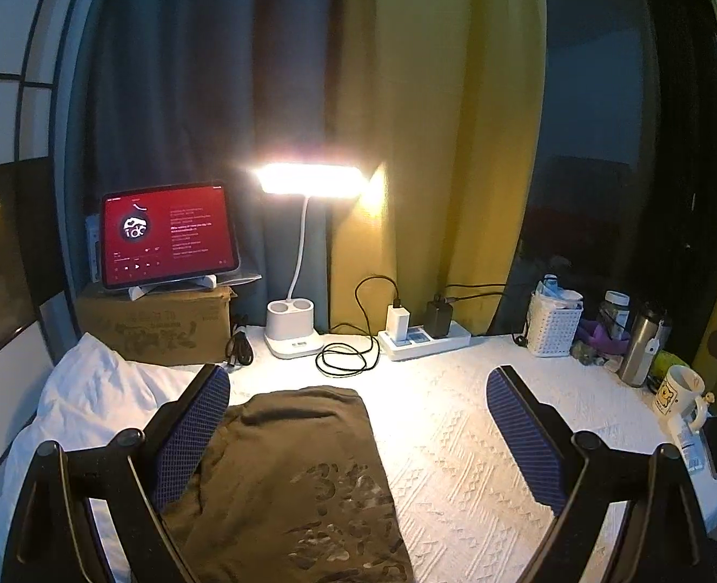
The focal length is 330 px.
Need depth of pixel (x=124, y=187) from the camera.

roughly 50.3 cm

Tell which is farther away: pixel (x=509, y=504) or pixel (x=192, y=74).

pixel (x=192, y=74)

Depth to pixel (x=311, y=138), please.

roughly 48.1 cm

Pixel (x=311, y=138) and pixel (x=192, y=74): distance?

roughly 25.2 cm

